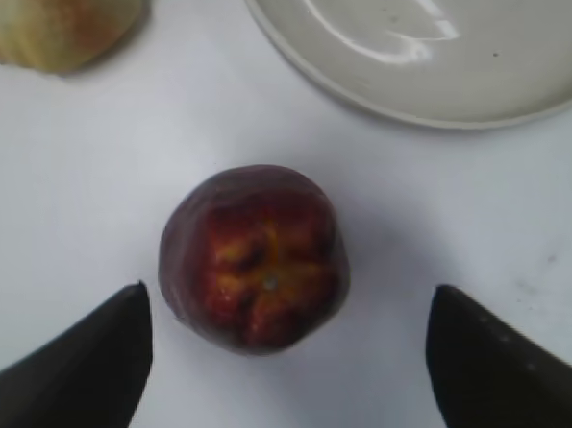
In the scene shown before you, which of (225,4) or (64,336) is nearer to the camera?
(64,336)

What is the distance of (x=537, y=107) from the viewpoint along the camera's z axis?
0.200 meters

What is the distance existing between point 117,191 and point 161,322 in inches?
2.32

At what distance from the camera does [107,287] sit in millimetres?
201

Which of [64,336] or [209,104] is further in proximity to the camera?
[209,104]

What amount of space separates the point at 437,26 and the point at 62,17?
0.149 m

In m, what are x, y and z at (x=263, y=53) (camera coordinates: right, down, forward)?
(-0.010, -0.069, 0.201)

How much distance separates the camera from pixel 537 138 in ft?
0.704

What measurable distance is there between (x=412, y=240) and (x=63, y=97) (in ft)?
0.530

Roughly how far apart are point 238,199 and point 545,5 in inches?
6.51

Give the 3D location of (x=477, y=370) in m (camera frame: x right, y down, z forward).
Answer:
(0.038, 0.031, 0.097)

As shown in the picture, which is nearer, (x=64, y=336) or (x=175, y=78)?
(x=64, y=336)

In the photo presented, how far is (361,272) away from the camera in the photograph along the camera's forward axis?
0.691 feet

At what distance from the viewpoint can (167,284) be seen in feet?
0.562

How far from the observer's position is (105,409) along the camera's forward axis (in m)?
0.094

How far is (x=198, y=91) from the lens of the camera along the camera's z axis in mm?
200

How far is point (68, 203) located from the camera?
0.198 m

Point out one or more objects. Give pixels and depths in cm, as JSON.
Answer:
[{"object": "apple", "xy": [253, 257], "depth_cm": 13.4}, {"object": "plate", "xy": [433, 104], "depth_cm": 20.0}, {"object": "orange-striped bread roll", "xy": [57, 22], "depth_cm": 15.9}]
